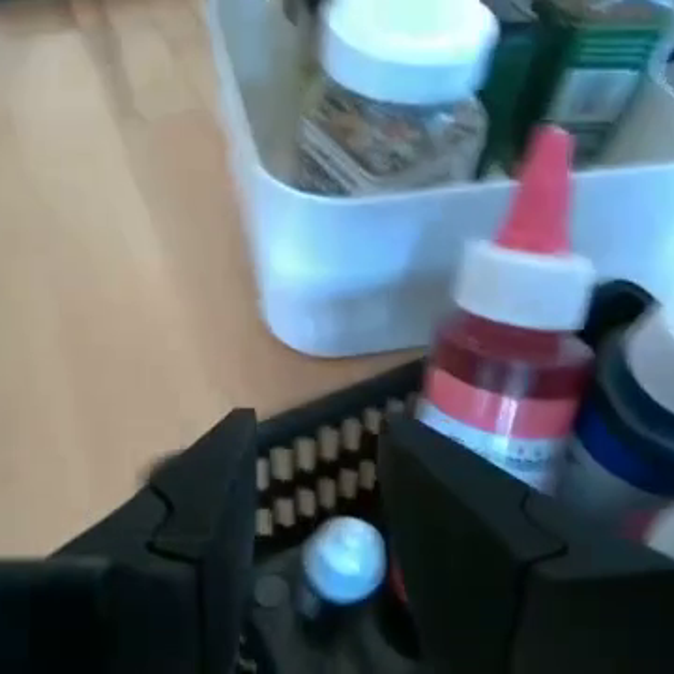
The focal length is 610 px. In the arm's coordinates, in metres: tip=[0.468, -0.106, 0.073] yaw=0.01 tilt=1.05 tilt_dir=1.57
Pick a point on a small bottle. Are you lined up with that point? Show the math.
Small bottle: at (339, 558)
Going straight down, the gripper lands at: (307, 545)
Error right in the picture ≈ 0.007 m
Error up in the picture ≈ -0.005 m
Picture right, in the arm's axes = (cos(yaw), sin(yaw)) = (cos(0.01), sin(0.01)) = (1.000, 0.010)
Picture up, in the arm's axes = (-sin(yaw), cos(yaw)) = (-0.010, 1.000)
Move = error right × picture right + error up × picture up = 0.007 × (1.000, 0.010) + (-0.005) × (-0.010, 1.000) = (0.007, -0.005) m
New position = tip + move = (0.468, -0.106) + (0.007, -0.005) = (0.475, -0.111) m
Distance to move = √(0.007² + (-0.005)²) = 0.009 m
Lined up (within 0.02 m)? 0.009 < 0.02, so yes
